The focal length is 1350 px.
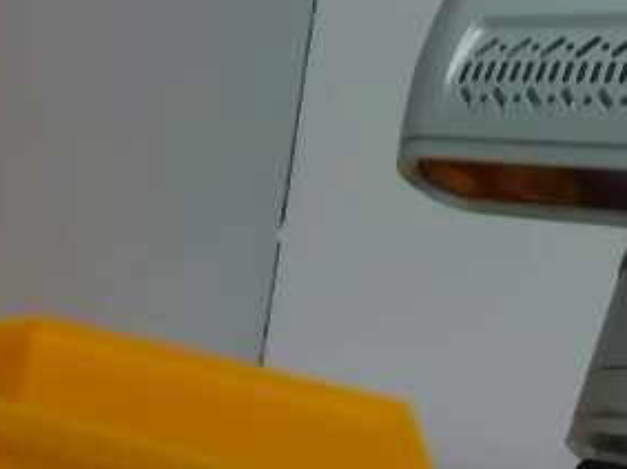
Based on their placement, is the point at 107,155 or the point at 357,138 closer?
the point at 107,155

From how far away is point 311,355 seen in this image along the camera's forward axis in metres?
0.942

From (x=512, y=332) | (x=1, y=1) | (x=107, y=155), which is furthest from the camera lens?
(x=512, y=332)

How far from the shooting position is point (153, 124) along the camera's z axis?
2.547 feet

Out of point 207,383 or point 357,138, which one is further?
point 357,138

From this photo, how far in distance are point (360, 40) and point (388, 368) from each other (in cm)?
22.6

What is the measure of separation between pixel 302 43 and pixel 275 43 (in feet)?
0.123

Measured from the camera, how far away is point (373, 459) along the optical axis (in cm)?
52.7

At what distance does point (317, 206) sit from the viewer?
93.8 cm

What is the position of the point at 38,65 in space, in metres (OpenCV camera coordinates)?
(-0.135, -0.084, 0.675)

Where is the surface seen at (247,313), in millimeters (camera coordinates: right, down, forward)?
(-45, 53, 921)

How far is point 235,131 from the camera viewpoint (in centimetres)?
86.3

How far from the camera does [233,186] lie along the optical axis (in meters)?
0.876

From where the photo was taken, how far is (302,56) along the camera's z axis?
928mm

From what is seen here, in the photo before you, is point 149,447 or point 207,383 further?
point 207,383

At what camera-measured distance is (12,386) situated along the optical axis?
0.590 metres

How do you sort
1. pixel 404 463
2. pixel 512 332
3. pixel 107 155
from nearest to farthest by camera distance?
pixel 404 463 < pixel 107 155 < pixel 512 332

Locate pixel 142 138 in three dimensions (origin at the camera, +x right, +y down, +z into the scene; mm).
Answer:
(-96, -55, 769)

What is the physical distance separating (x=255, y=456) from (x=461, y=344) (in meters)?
0.373

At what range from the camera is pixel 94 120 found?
724 millimetres

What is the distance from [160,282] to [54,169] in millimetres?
135

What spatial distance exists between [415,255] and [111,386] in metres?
0.369

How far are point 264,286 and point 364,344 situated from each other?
0.080m
